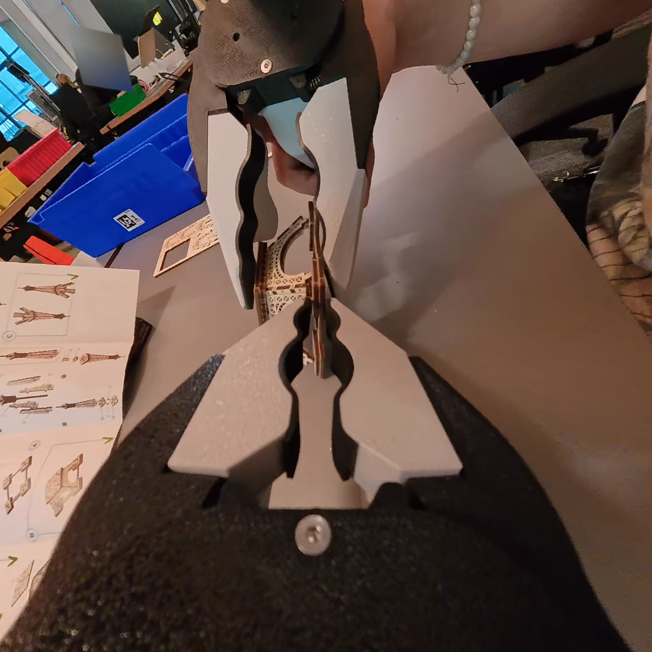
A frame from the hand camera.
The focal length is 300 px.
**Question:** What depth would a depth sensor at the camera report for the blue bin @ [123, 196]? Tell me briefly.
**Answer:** Roughly 45.8 centimetres from the viewpoint.

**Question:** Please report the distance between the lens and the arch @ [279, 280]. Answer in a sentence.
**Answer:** I'd say 16.2 centimetres.

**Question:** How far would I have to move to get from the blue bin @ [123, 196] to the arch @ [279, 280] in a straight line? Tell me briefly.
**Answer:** Just about 45.3 centimetres.

